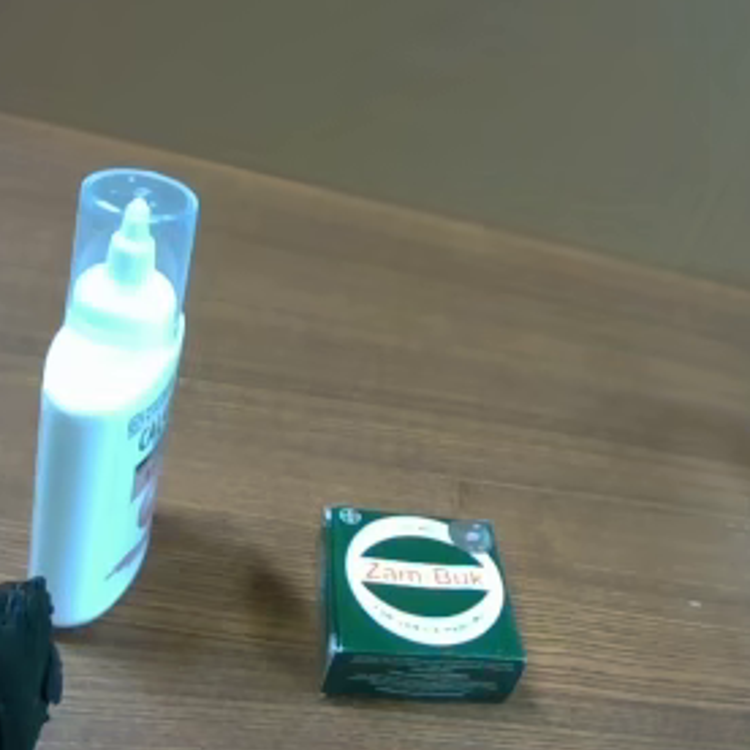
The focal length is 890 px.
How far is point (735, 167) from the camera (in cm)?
62.9
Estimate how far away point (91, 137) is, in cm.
57.6
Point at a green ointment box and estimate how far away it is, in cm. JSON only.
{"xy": [414, 582], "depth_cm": 29.4}
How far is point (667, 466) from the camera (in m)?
0.449
